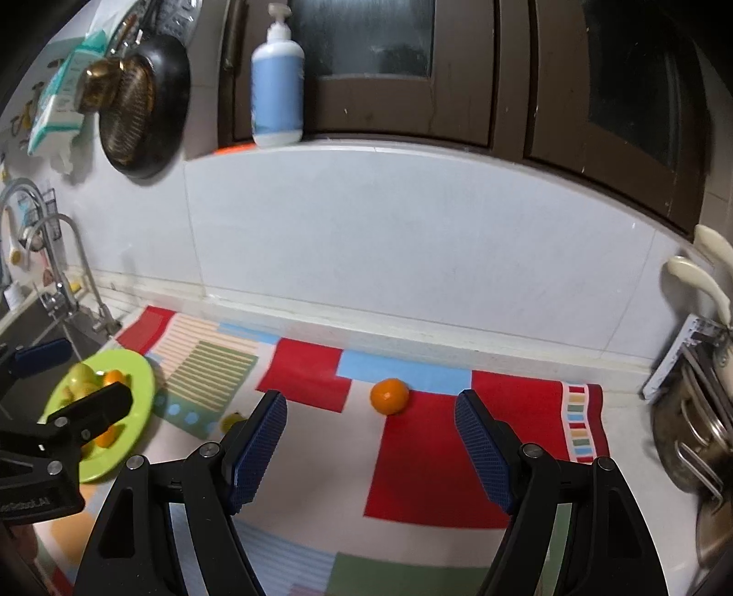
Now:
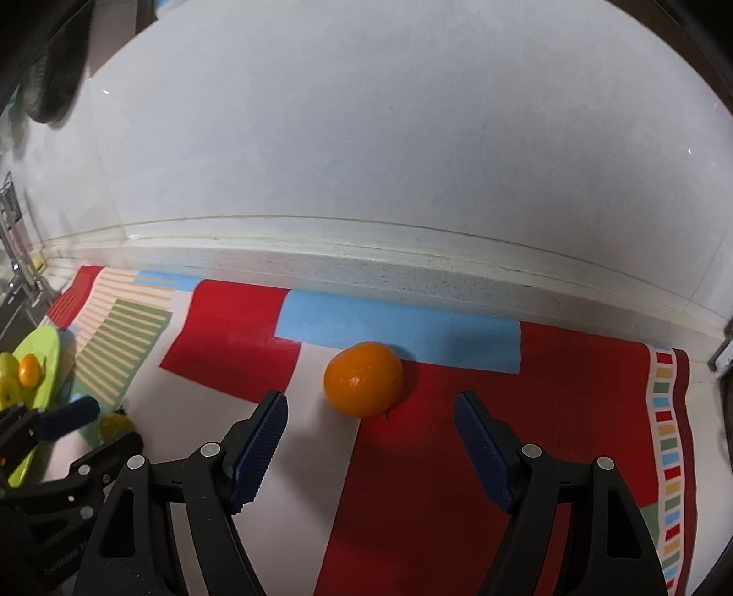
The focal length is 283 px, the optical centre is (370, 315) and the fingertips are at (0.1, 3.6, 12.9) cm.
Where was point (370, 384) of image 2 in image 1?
[395, 399]
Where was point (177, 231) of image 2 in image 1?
[258, 302]
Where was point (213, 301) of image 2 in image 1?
[290, 352]
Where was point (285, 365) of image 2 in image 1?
[342, 391]
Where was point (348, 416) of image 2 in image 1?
[382, 415]
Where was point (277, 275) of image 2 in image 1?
[335, 341]
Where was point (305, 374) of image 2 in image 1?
[354, 397]
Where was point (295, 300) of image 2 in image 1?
[347, 355]
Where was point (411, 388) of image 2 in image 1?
[413, 404]
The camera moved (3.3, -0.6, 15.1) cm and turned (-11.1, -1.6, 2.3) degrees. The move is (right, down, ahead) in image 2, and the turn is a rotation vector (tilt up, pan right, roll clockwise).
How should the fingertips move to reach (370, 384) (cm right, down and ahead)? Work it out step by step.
In image 1: (395, 399)
Lens distortion: too large to triangulate
Depth by eye: about 12.5 cm
Right of the camera = (x - centre x) * depth / focal length = (370 - 370) * 12.5 / 283 = 0.0 cm
Down from the camera = (y - centre y) * depth / focal length = (384 - 315) * 12.5 / 283 = 3.0 cm
From the fingertips = (right, down, depth) - fingertips = (0.0, 3.0, 12.5) - (0.1, 3.6, 12.9) = (-0.1, -0.6, -0.4) cm
Would the fingertips close on that exact spot? yes
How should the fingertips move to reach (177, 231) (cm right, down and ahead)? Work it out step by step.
In image 1: (258, 302)
Lens distortion: too large to triangulate
Depth by eye: about 20.6 cm
Right of the camera: about -17.6 cm
Down from the camera: about -7.7 cm
From the fingertips = (right, down, depth) - fingertips = (-17.6, -7.7, 20.6) - (0.1, 3.6, 12.9) = (-17.7, -11.3, 7.7) cm
Would the fingertips close on that exact spot? no
